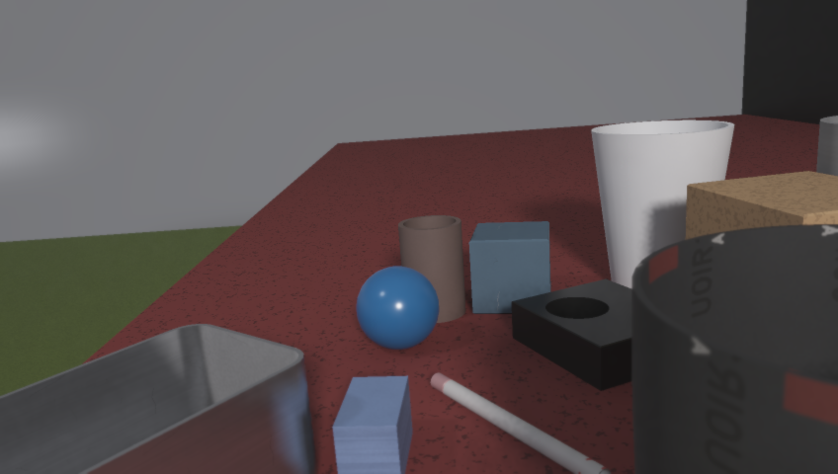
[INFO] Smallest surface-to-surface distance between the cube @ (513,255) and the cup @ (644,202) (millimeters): 33 millimetres
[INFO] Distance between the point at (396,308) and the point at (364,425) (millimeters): 102 millimetres
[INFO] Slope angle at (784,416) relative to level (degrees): 90°
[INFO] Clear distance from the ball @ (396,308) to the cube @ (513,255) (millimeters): 35 millimetres
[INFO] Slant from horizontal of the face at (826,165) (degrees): 90°
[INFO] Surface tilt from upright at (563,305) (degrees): 0°
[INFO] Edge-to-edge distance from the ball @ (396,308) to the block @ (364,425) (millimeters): 64 millimetres
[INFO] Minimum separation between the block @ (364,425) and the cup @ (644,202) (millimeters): 186 millimetres
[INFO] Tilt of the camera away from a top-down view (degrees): 76°
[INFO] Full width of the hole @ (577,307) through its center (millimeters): 31 millimetres
